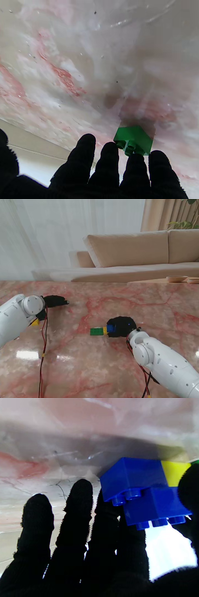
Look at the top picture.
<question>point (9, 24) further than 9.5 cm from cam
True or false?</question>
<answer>True</answer>
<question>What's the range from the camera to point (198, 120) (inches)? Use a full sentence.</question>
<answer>The depth of point (198, 120) is 5.6 in.</answer>
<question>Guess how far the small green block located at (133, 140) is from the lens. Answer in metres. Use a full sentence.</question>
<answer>The small green block located at (133, 140) appears at a camera distance of 0.142 m.</answer>
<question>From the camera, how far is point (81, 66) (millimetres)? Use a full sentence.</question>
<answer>The distance between the lens and point (81, 66) is 149 mm.</answer>
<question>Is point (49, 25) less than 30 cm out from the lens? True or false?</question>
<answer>True</answer>
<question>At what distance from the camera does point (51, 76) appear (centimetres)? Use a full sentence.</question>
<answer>Point (51, 76) lies at roughly 18.2 cm from the camera.</answer>
